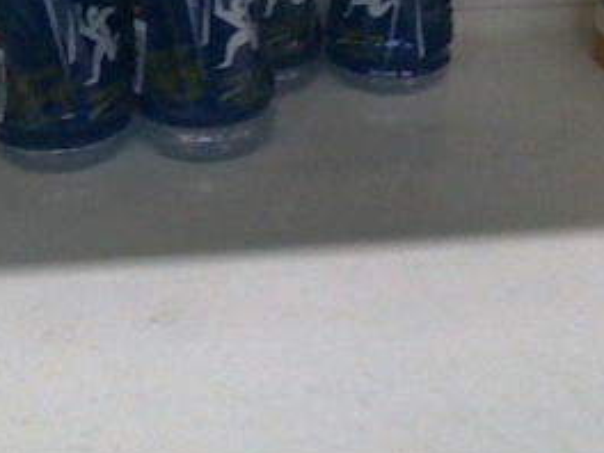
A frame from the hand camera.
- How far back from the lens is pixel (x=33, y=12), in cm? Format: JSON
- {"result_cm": 38.7}
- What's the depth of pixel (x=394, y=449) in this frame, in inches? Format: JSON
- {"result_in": 11.6}
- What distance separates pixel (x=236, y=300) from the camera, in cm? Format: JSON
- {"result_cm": 35.4}
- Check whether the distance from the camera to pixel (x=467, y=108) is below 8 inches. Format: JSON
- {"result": false}
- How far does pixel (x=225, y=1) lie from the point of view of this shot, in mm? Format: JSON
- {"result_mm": 398}
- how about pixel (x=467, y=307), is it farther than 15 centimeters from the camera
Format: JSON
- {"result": true}
